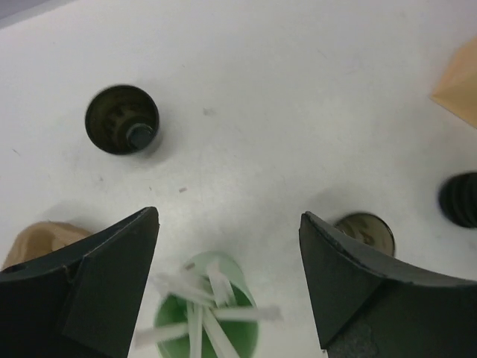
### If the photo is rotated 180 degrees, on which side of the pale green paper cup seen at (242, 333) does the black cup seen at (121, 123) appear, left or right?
right

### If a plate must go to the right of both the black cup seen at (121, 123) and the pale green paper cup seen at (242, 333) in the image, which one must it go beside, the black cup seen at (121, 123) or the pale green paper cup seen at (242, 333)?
the pale green paper cup

